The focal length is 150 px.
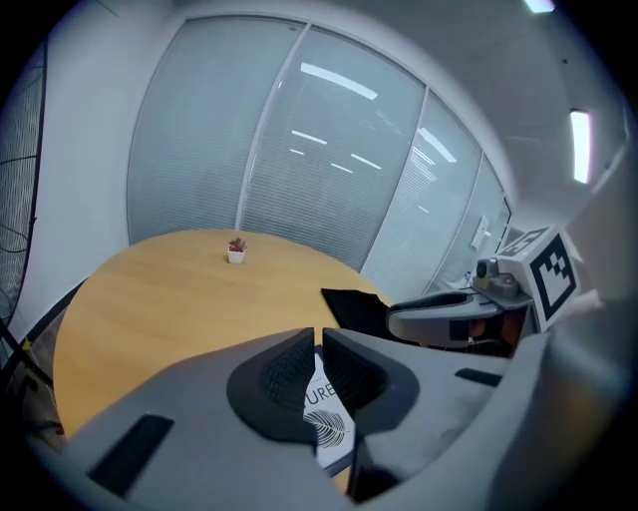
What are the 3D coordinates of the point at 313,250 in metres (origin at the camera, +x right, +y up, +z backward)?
(-0.025, 0.032, -0.853)

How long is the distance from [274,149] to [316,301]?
3.212ft

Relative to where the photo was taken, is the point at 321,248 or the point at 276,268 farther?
the point at 321,248

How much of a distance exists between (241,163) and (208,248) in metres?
0.686

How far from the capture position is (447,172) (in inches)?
43.14

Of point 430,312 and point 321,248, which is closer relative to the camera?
point 430,312

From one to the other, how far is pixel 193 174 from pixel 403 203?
1.639 meters

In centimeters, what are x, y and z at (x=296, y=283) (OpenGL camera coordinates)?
(-7.0, -9.3, -48.8)

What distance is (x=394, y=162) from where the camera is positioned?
3.293 ft

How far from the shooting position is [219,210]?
37.04 inches

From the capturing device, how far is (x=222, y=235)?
2.095 ft

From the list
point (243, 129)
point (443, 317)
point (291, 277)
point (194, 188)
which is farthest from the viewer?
point (194, 188)

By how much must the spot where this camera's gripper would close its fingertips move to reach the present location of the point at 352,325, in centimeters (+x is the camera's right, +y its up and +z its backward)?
(8.1, -12.8, -25.4)

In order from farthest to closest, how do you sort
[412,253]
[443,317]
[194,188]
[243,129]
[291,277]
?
[412,253], [194,188], [243,129], [291,277], [443,317]

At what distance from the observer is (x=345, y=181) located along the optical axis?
102.0 cm

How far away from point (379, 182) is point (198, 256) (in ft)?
4.008

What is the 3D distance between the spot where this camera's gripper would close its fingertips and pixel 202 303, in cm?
31.8

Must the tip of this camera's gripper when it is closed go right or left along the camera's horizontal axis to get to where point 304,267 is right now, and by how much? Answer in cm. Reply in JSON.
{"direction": "left", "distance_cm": 6.3}

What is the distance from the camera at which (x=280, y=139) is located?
32.77 inches

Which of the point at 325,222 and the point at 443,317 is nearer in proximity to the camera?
the point at 443,317

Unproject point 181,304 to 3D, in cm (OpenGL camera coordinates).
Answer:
(-29.3, -10.6, -25.2)

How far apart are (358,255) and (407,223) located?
55.0 cm

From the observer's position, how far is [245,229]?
1044 millimetres

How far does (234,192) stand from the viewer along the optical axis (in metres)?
0.914

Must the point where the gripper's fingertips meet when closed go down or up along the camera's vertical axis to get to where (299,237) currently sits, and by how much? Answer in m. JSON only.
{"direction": "up", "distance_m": 0.196}

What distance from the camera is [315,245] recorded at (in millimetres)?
1194

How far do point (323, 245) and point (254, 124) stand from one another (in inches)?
39.31
